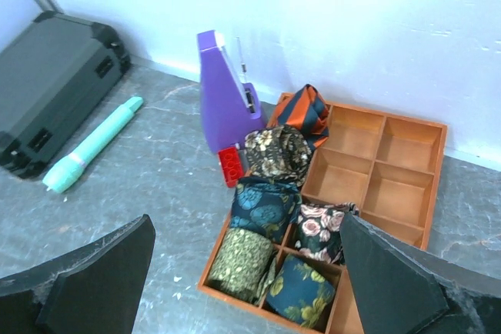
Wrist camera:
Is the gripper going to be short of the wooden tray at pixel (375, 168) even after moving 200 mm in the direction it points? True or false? True
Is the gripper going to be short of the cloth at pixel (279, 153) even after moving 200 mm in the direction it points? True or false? True
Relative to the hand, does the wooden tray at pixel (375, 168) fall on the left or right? For the wooden tray at pixel (375, 168), it's right.
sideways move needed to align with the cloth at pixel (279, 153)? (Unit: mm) Around 42 mm to the right.
